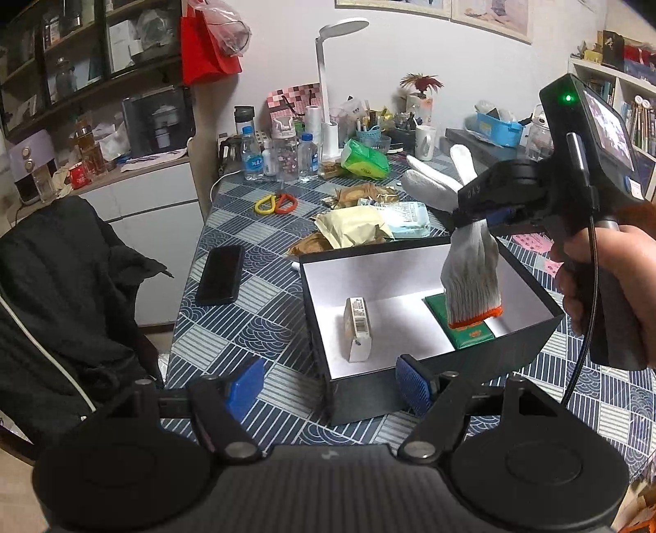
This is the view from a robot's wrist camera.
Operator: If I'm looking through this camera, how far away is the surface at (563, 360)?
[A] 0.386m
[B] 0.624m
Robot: A
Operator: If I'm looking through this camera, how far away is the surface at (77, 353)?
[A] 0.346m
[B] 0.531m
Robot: A
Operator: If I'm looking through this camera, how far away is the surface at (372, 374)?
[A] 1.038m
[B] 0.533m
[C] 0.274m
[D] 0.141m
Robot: C
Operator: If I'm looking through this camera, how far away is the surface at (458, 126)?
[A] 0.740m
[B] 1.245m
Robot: B
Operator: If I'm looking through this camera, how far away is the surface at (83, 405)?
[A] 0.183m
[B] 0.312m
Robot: B
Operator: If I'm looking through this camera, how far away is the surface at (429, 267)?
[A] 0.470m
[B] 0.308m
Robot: A
